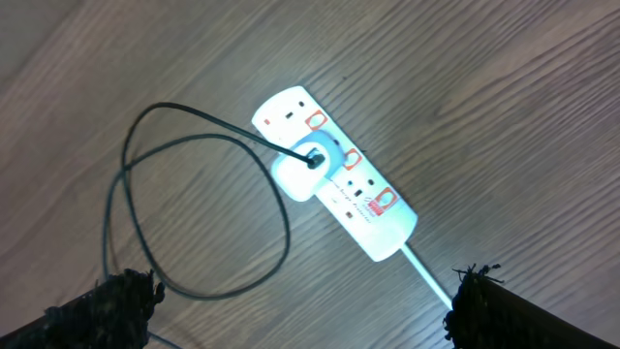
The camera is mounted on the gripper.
sideways offset of the plug at (x=300, y=177) from fingertips = Left by 0.7 cm.
axial distance tip to the plug at (x=300, y=177) = 20.1 cm.
L/R offset to the socket at (x=364, y=203) = Right by 5.8 cm.
